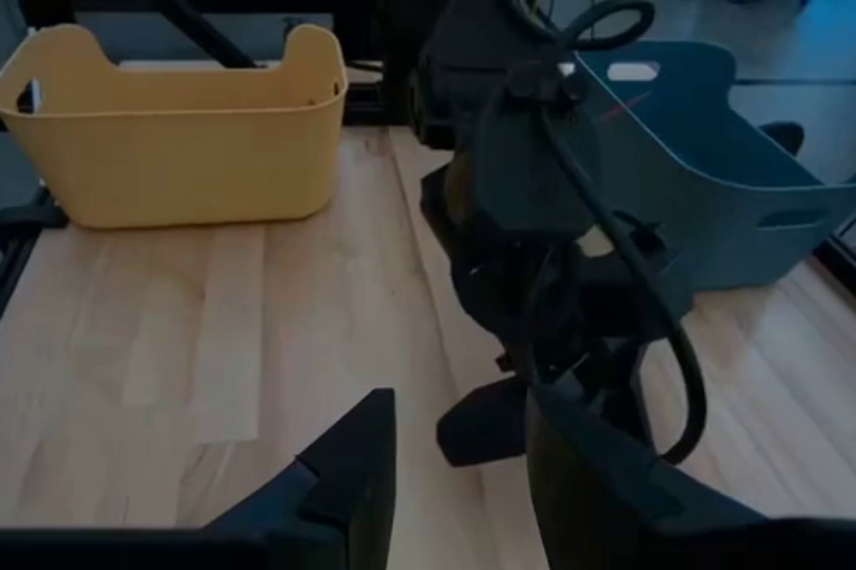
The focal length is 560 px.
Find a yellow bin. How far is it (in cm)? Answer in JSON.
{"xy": [166, 147], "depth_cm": 43.6}
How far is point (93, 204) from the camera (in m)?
0.47
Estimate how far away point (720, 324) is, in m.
0.47
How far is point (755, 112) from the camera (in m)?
2.74
